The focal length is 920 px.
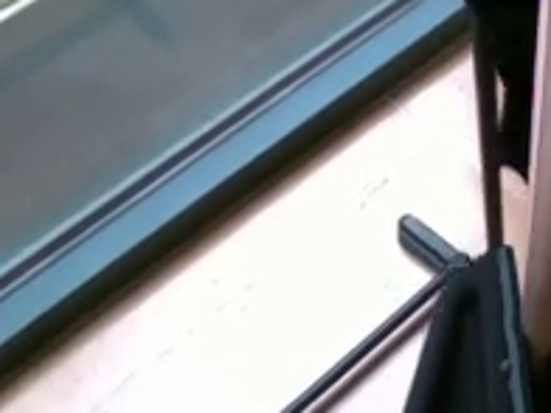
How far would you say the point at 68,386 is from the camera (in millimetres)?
1337

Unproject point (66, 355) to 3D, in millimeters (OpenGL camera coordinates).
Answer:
(-288, -215, -1369)

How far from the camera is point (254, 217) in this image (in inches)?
56.64

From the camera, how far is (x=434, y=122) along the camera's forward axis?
1.477 meters

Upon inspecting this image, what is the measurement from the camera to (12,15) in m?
1.243

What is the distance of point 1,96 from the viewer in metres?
1.299

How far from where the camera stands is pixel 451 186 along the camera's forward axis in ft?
4.560

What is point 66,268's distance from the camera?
1.419 m

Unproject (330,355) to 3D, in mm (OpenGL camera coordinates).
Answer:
(78, -205, -1262)

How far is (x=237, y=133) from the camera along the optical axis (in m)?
1.506

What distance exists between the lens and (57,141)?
1396 mm

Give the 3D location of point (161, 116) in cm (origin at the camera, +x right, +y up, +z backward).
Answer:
(-16.1, 13.1, -148.0)
